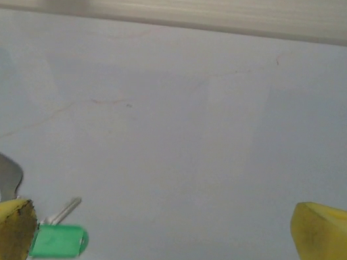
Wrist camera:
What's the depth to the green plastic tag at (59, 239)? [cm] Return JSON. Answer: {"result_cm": 18.3}
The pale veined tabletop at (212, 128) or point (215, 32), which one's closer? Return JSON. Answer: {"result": "pale veined tabletop at (212, 128)"}
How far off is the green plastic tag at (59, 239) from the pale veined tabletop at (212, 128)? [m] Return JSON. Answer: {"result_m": 0.170}
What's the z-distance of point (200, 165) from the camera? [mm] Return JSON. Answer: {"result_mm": 236}
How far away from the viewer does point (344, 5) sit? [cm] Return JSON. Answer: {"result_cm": 39.8}
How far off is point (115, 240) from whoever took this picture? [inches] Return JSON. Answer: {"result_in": 7.3}
